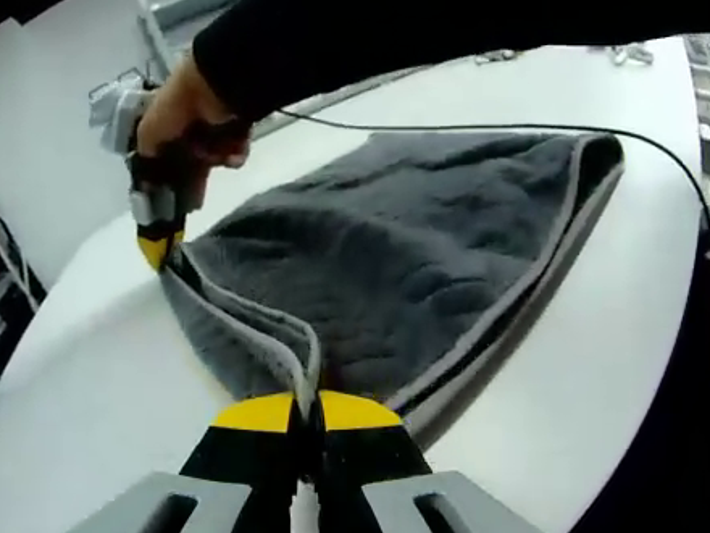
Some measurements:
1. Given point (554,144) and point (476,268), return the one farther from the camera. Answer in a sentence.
Point (554,144) is further.
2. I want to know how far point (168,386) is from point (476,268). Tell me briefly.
~0.187 meters
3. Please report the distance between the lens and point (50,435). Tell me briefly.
Depth: 0.150 meters.
